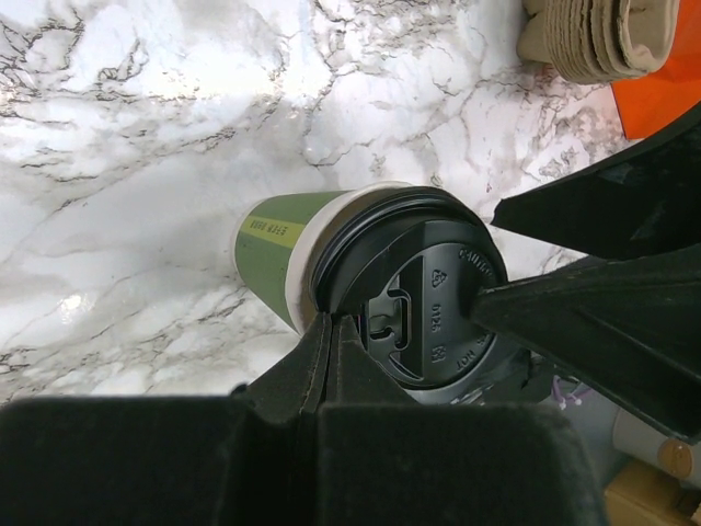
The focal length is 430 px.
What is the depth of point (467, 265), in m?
0.167
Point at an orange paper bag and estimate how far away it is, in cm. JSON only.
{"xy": [655, 99], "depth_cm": 47.2}
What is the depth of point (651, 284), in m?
0.124
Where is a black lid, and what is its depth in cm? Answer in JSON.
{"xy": [408, 265], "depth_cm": 16.2}
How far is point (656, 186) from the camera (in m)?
0.186
